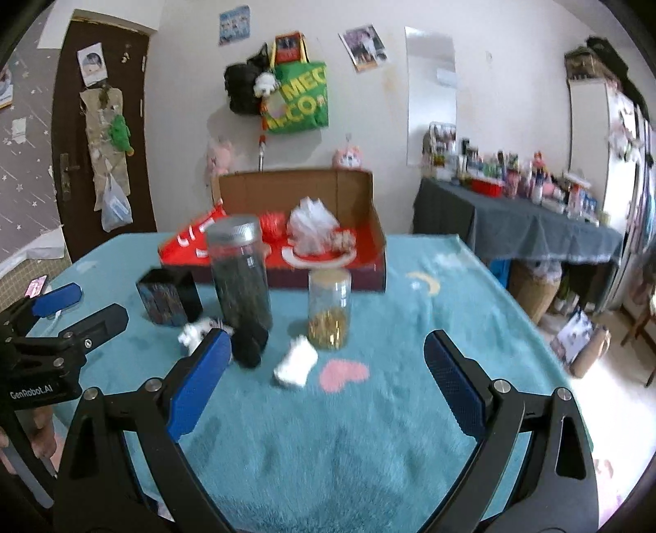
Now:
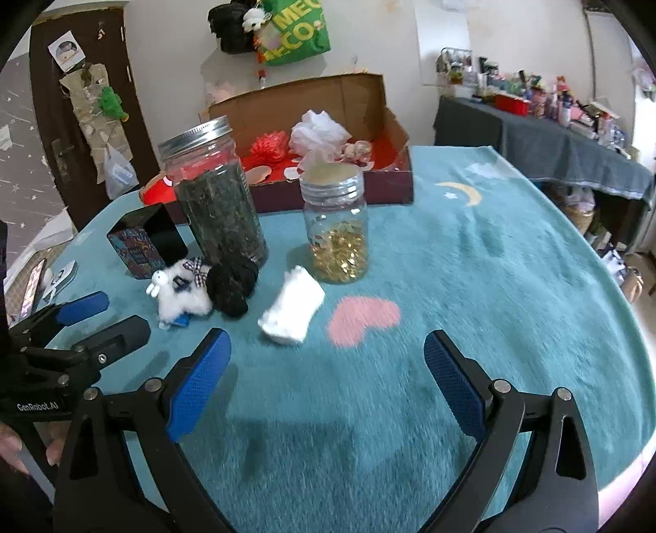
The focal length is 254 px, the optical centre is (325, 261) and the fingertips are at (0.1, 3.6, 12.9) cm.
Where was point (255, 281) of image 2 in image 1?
[266, 343]
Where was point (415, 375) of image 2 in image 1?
[378, 411]
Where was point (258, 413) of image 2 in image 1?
[272, 432]
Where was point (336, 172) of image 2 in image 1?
[334, 275]
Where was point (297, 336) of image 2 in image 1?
[300, 382]
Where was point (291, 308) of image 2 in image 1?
[296, 363]
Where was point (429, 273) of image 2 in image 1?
[391, 346]
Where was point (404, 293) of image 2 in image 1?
[372, 359]
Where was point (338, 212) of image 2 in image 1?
[331, 300]
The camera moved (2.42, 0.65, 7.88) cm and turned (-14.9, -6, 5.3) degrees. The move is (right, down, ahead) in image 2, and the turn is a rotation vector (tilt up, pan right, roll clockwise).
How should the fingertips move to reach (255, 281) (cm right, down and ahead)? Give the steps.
In image 1: (266, 343)
Lens distortion: small
Corrected for the turn = (266, 343) rotated by (14.9, 6, -5.3) degrees = (300, 277)
Shift in x = 300 - 255 = 45 px
Pixels from centre = 300 - 325 = -25 px
Depth = (focal length * move right - pixels from centre * move ahead) / shift = (254 * 2.42 - (-25) * 7.88) / 45 = (614.68 - (-197)) / 45 = 811.68 / 45 = 18.0 cm
Right of the camera = (x - centre x) * depth / focal length = (255 - 325) * 18.0 / 254 = -5.0 cm
Down from the camera = (y - centre y) * depth / focal length = (281 - 261) * 18.0 / 254 = 1.4 cm
Offset = (right, down, depth) - fingertips = (-5.0, 1.4, 18.0) - (0.1, 3.6, 12.9) = (-5.1, -2.2, 5.1) cm
Is that point where the fingertips would close? no
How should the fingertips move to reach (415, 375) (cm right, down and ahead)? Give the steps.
In image 1: (378, 411)
Lens distortion: too large to triangulate
Estimated depth: about 12.2 cm
Right of the camera: about 4.9 cm
Down from the camera: about 6.2 cm
Offset = (right, down, depth) - fingertips = (4.9, 6.2, 12.2) - (0.1, 3.6, 12.9) = (4.8, 2.6, -0.7) cm
Is that point where the fingertips would close? no
